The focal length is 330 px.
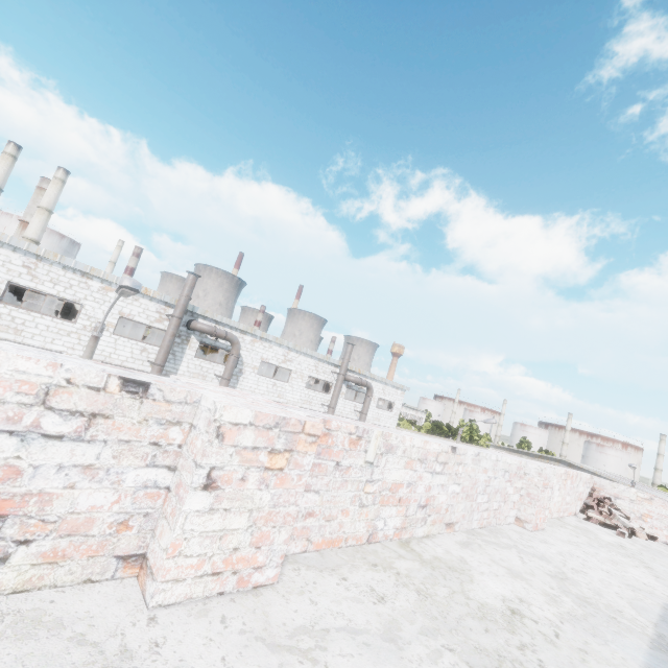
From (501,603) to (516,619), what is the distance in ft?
0.45

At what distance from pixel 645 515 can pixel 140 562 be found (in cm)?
906

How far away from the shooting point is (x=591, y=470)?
116ft

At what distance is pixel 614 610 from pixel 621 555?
8.24ft

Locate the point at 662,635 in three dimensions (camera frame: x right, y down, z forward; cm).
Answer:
(235, 216, 239)

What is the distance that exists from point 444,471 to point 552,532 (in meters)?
2.79

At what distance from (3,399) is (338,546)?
1970 millimetres

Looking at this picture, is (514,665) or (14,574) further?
(514,665)

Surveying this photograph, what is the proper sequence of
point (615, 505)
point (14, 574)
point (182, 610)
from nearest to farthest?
point (14, 574) → point (182, 610) → point (615, 505)

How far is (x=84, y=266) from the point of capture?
54.2 feet

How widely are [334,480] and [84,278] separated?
64.4 ft

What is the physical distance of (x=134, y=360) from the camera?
18.5m

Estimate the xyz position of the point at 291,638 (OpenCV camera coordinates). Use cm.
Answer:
(-17, 122, 134)

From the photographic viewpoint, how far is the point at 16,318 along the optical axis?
50.1 ft

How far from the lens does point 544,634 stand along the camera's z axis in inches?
76.3

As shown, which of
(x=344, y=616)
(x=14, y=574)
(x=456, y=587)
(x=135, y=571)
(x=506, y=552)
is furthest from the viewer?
(x=506, y=552)

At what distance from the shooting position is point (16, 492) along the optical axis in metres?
1.14

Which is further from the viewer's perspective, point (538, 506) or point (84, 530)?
point (538, 506)

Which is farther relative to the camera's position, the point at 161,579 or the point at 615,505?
the point at 615,505

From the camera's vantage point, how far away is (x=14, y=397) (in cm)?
112

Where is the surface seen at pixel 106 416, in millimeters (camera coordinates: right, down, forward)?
(-881, 322, 1297)

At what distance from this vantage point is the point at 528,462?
4.40 m

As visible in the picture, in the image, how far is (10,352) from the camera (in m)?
1.12
